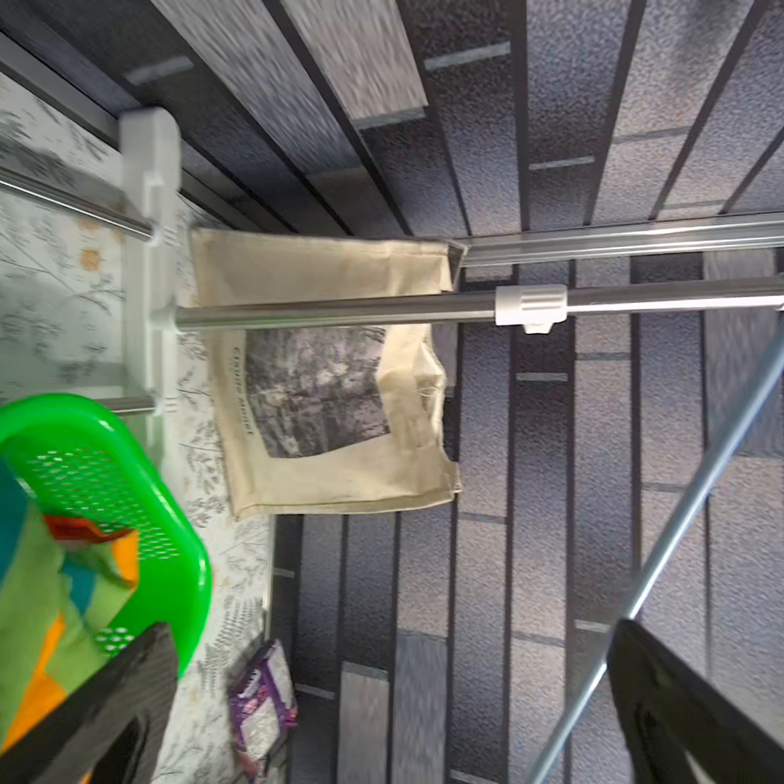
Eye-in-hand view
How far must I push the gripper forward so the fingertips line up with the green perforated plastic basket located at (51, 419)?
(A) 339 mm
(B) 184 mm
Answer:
B
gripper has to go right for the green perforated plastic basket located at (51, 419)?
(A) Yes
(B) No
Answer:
B
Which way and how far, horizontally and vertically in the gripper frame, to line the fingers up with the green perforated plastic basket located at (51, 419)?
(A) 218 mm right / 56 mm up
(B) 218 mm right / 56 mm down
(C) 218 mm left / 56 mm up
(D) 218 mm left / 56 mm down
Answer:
D
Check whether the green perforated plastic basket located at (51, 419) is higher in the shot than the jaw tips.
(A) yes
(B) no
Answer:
A
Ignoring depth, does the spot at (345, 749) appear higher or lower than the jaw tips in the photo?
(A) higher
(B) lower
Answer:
B
